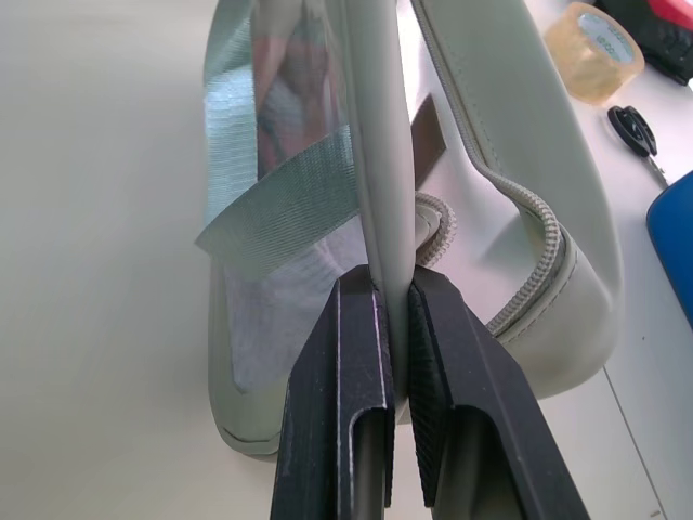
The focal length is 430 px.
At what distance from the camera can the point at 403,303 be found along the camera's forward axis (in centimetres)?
7.8

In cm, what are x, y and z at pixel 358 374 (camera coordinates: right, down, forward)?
(0.3, 1.6, 6.1)

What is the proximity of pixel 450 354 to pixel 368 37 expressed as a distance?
0.065 m

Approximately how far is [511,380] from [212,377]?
0.160m

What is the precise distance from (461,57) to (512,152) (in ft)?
0.113

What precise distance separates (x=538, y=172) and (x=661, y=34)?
22.60 inches

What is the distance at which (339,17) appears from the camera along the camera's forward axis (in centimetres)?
9.0

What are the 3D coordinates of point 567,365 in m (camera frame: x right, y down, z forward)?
(0.054, 0.025, 0.101)

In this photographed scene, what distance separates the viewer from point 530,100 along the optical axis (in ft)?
0.386

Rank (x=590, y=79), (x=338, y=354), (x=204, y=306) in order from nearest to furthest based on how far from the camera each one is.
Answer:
1. (x=338, y=354)
2. (x=204, y=306)
3. (x=590, y=79)

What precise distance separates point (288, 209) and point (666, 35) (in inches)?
24.22

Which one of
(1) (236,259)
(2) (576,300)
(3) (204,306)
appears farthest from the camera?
(3) (204,306)

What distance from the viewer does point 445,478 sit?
0.064 meters

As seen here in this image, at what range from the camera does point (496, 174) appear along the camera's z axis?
11.0 cm

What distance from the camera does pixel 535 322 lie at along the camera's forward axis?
0.090m

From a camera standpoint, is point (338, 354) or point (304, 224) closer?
point (338, 354)

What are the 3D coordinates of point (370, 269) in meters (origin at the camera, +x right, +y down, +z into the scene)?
(0.006, 0.002, 0.080)

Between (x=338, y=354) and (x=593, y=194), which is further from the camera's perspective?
(x=593, y=194)

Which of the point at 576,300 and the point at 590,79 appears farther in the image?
the point at 590,79

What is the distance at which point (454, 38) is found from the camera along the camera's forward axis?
0.128 meters

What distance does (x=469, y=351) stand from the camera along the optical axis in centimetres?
6.4

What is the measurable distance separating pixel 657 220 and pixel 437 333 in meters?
0.412

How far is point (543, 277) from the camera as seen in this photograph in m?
0.088
